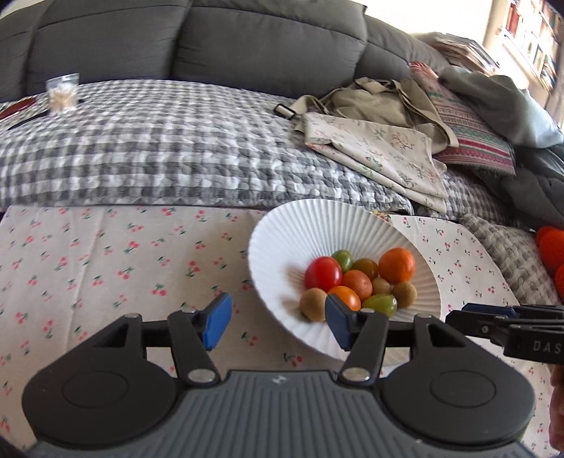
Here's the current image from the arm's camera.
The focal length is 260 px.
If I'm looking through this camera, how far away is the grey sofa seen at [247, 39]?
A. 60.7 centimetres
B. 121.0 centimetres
A. 60.7 centimetres
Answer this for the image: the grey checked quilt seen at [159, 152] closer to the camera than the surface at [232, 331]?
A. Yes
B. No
B. No
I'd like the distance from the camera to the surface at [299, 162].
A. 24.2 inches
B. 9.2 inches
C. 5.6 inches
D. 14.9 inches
D. 14.9 inches
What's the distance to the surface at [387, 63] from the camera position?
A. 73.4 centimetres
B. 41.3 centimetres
A. 73.4 centimetres
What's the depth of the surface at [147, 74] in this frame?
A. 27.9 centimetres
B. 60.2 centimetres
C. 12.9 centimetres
B. 60.2 centimetres
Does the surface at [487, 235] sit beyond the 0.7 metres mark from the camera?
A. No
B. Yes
A. No
